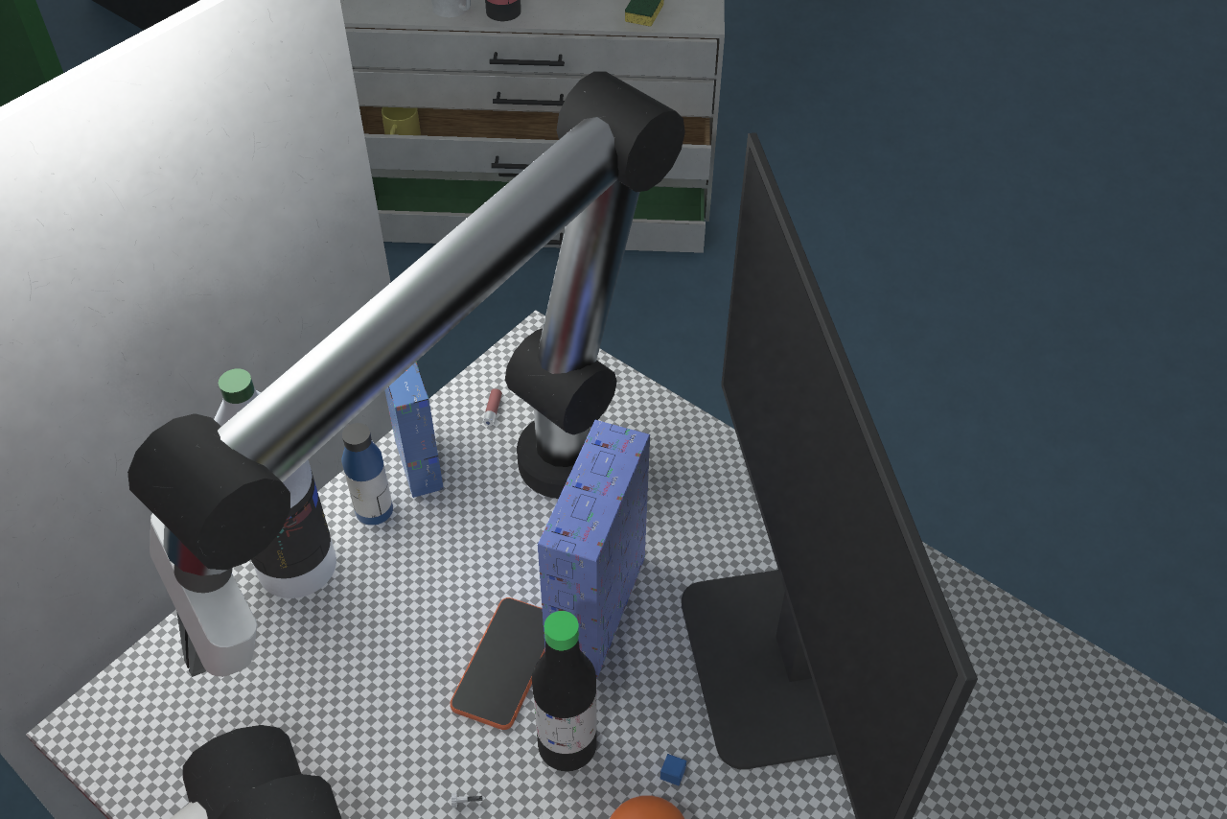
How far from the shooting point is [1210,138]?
10.780 ft

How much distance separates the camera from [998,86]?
342.9cm

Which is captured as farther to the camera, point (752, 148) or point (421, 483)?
point (421, 483)

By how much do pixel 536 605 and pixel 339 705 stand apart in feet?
0.761

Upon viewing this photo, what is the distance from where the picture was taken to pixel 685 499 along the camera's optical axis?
1470 mm

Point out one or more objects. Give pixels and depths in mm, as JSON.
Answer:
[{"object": "box", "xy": [597, 536], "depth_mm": 1167}, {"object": "battery", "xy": [492, 407], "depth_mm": 1542}]

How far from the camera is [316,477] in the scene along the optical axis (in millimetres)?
2016

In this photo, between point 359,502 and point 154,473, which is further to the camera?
point 359,502

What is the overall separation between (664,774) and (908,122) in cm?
248.2

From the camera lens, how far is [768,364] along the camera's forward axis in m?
1.178

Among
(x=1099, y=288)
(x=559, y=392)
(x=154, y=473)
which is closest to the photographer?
(x=154, y=473)

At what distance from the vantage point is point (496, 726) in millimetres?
1277

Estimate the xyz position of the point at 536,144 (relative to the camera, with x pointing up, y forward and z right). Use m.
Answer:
(0.587, 2.776, -0.171)

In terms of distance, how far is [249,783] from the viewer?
3.213 feet

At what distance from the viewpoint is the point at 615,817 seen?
45.58 inches

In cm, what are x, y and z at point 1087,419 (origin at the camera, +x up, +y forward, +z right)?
(-2.1, 266.0, 100.6)

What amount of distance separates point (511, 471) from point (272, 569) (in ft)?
1.000

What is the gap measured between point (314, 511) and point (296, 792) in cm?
42.7
